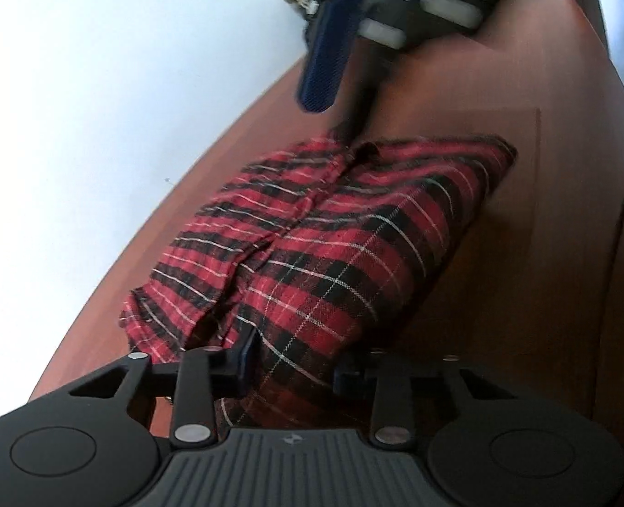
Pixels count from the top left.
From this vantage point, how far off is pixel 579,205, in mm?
~138 mm

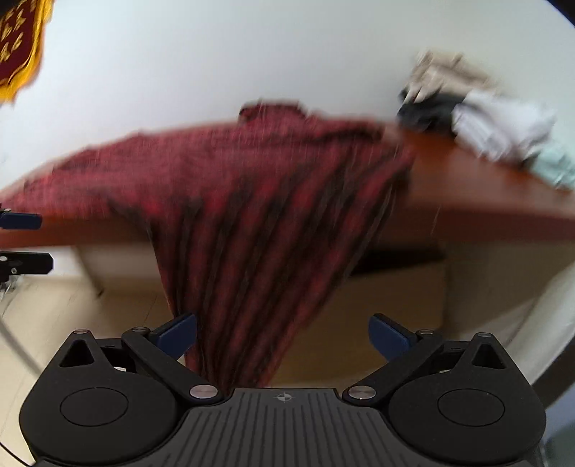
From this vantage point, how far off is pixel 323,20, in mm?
~590 mm

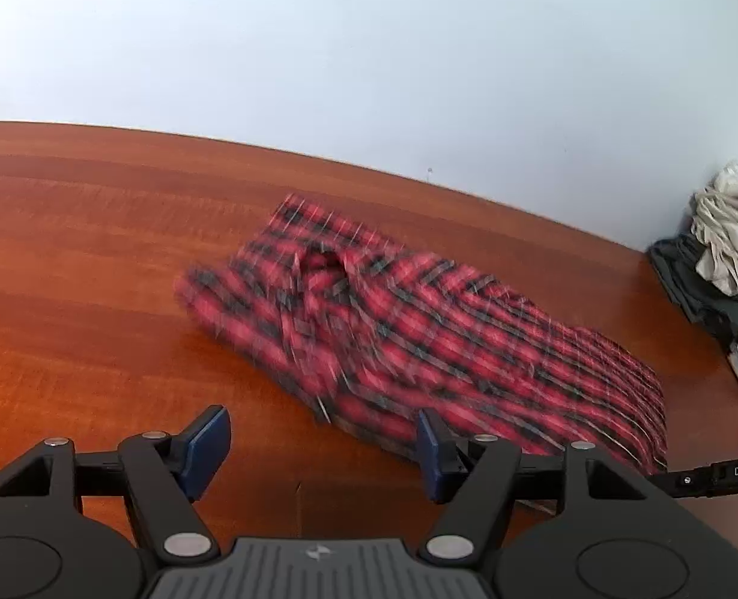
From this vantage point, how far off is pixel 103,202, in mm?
~393 mm

